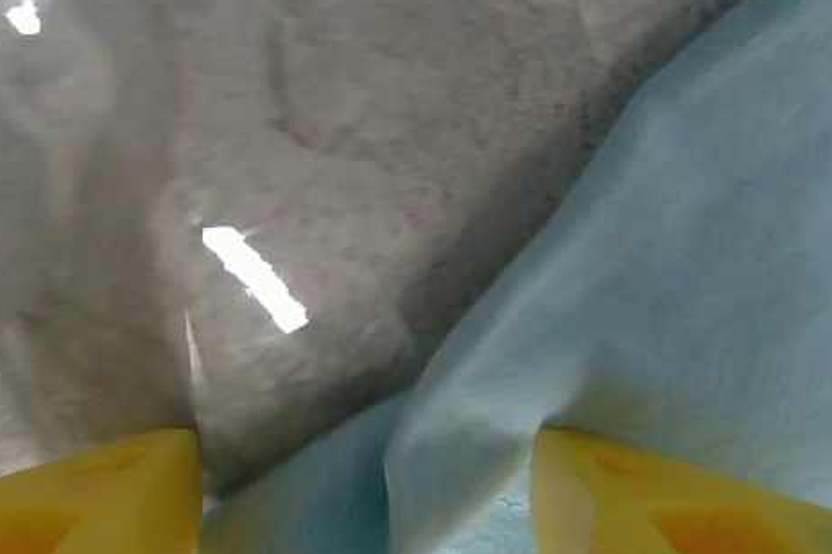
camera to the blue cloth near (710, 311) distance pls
Roughly 3.2 inches.

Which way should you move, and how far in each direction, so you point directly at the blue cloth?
1.6 inches to the right and 1.0 inches up.

